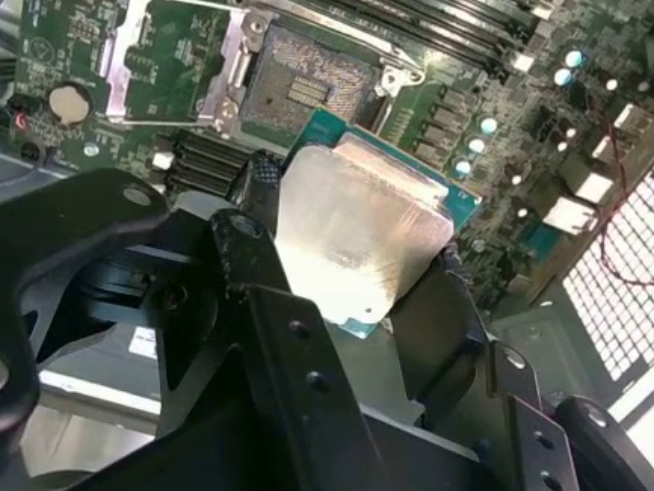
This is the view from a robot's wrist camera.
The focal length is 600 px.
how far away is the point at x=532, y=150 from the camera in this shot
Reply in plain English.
Roughly 326 millimetres from the viewpoint.
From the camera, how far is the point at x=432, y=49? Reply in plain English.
Its depth is about 296 millimetres.
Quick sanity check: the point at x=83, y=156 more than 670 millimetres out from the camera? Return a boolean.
False
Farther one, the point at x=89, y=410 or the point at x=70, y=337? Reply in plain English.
The point at x=89, y=410 is further.
